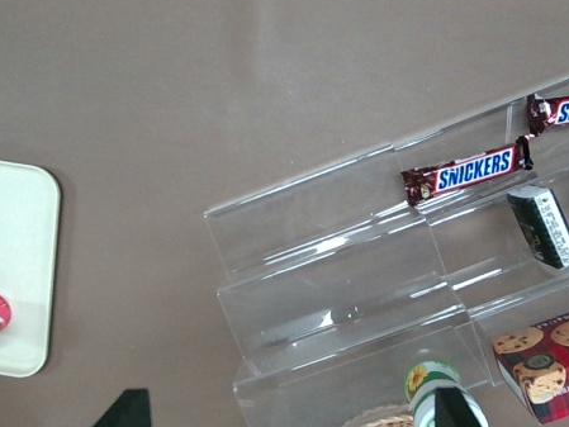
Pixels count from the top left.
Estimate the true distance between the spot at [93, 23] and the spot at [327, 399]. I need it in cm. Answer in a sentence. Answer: The distance from the spot at [93, 23] to the spot at [327, 399] is 48.2 centimeters.
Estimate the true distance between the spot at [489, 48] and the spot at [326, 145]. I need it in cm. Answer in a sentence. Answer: The distance from the spot at [489, 48] to the spot at [326, 145] is 21.1 centimeters.
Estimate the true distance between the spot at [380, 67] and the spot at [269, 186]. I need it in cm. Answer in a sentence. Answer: The distance from the spot at [380, 67] to the spot at [269, 186] is 18.4 centimeters.
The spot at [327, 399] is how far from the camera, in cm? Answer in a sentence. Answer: Relative to the camera, the spot at [327, 399] sits at a depth of 51.1 centimeters.
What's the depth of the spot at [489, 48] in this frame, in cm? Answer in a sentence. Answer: The spot at [489, 48] is at a depth of 54.6 centimeters.
